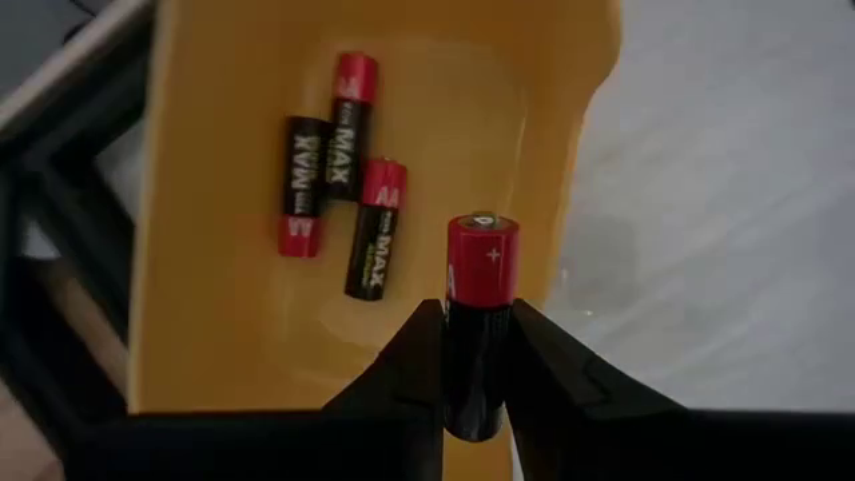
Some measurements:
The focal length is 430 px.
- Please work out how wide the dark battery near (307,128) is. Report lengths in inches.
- 0.5 in
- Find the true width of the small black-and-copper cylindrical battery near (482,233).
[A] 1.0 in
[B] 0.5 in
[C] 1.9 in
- [B]
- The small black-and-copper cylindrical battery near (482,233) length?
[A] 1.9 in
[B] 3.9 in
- [A]
